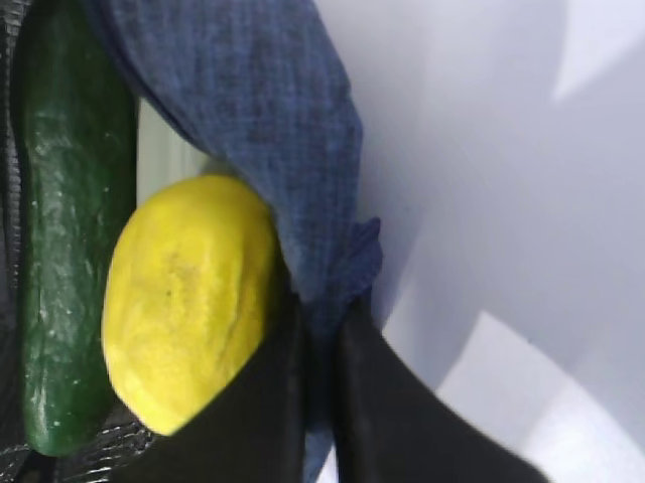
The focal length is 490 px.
farther item, the spot at (377, 434) vs the lemon at (186, 303)	The lemon at (186, 303).
the dark green cucumber at (71, 231) depth value	18 cm.
range to the spot at (50, 380)	19 cm.
the spot at (616, 346) / the spot at (377, 434) distance	6 cm.
lens-to-spot at (475, 75) distance	12 cm.
the spot at (376, 153) to the spot at (616, 346) depth separation	6 cm.
camera range to the spot at (385, 366)	8 cm.
